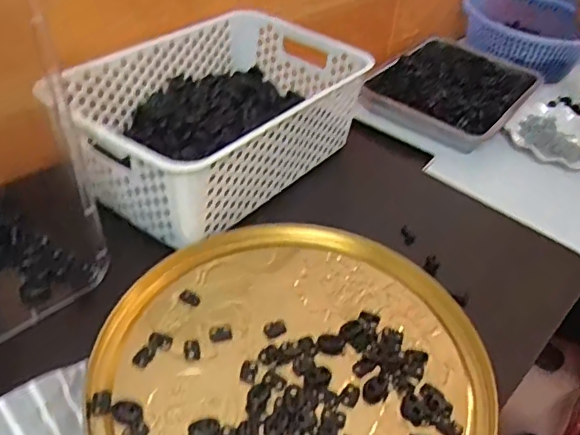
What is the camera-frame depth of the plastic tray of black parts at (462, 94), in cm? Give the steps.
Edge pixels: (360, 102), (542, 79)
Actual size across the line of sight ≈ 32.6 cm
Size in pixels = √((542 - 360)² + (102 - 79)²) = 183 px
Focal length ≈ 580 px
Depth = focal length × actual size / size in pixels = 580 × 32.6 / 183 = 103.3 cm
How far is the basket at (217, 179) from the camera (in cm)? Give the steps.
Edge pixels: (84, 162), (375, 60)
Actual size across the line of sight ≈ 33.3 cm
Size in pixels = √((375 - 84)² + (162 - 60)²) = 308 px
Depth = focal length × actual size / size in pixels = 580 × 33.3 / 308 = 62.7 cm
